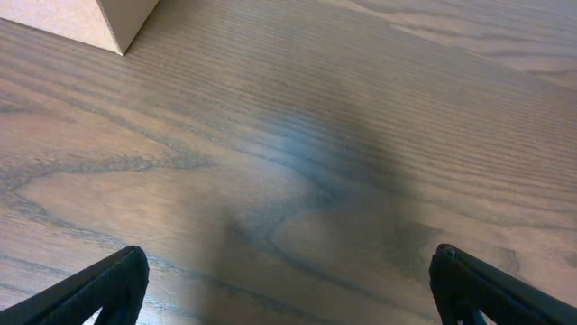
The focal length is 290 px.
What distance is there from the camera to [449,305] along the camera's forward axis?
8.1 cm

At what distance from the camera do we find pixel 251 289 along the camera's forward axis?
16.0 centimetres

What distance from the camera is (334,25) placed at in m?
0.253

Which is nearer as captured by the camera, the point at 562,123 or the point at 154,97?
the point at 154,97

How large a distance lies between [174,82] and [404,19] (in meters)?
0.217

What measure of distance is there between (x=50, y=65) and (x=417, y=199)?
0.261m

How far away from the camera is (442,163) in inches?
8.52

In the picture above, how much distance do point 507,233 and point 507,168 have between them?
5.3cm

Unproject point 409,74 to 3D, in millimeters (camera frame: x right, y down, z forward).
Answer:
(105, -73, 247)

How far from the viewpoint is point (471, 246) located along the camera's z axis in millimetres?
195

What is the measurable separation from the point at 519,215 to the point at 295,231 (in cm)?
16.8

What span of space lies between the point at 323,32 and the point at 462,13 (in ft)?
0.527

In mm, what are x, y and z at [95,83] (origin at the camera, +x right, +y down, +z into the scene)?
(-125, -51, 191)

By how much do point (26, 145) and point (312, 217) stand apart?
0.173 metres

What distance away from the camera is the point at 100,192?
165 mm

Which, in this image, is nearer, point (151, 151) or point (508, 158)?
point (151, 151)

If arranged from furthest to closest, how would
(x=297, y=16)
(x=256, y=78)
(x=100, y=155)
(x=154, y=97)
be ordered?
(x=297, y=16), (x=256, y=78), (x=154, y=97), (x=100, y=155)

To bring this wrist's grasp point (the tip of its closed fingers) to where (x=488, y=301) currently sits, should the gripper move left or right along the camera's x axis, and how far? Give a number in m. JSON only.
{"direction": "right", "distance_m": 0.046}

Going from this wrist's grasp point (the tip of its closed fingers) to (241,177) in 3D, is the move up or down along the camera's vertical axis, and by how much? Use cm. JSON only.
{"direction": "up", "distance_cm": 2.5}

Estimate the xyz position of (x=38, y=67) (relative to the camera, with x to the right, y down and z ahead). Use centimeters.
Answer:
(-16.0, -6.1, 18.8)

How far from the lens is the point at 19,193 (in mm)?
157

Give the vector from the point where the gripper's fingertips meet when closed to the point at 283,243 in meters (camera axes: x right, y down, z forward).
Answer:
(-0.001, 0.014, 0.078)

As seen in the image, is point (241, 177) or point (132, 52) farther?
point (132, 52)

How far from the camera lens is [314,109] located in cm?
21.5

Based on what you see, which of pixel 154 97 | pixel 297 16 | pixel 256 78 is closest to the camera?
pixel 154 97

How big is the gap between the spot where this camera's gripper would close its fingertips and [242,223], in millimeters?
82

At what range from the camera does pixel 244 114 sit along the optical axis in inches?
7.96
